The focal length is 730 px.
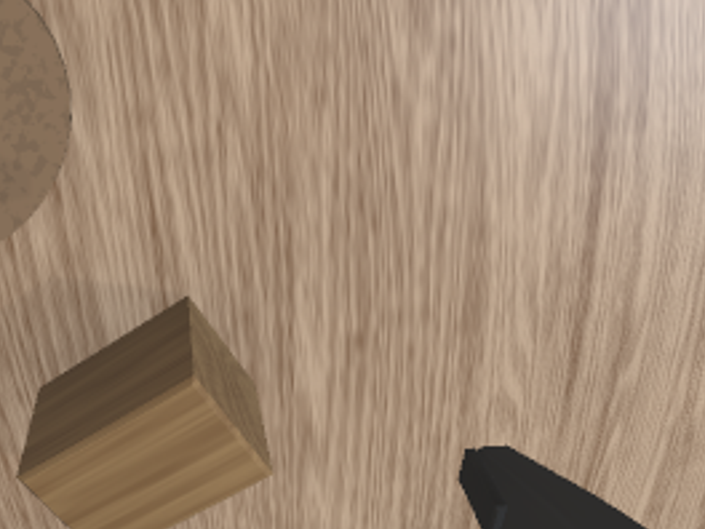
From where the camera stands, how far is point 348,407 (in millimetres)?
244

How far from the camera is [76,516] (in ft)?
0.590

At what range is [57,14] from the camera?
0.569 ft

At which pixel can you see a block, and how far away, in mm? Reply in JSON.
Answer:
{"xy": [145, 434], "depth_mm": 174}

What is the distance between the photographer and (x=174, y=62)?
0.187 m

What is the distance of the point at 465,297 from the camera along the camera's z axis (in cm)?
23.8

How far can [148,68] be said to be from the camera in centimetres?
18.6

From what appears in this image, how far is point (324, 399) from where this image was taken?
241 mm
